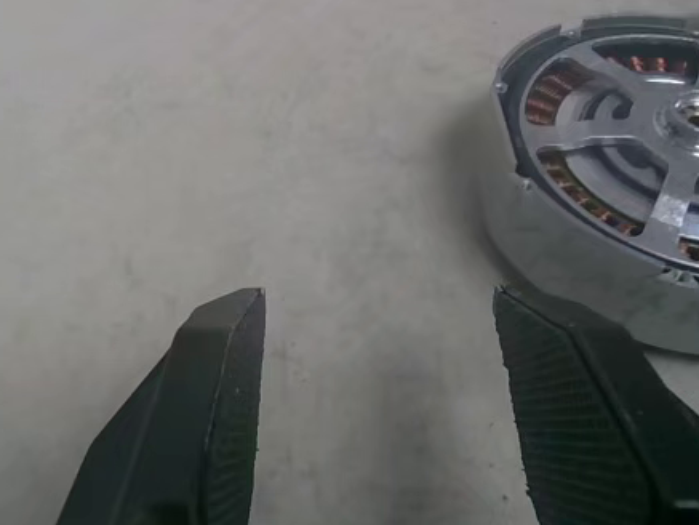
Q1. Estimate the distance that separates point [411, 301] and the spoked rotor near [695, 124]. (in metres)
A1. Roughly 0.079m

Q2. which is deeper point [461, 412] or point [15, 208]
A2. Point [15, 208]

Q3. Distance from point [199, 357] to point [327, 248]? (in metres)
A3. Roughly 0.080m

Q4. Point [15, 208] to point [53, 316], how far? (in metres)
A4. Roughly 0.041m

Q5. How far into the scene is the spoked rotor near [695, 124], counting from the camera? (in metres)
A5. Roughly 0.152m

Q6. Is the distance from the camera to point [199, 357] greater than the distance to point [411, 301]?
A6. Nope

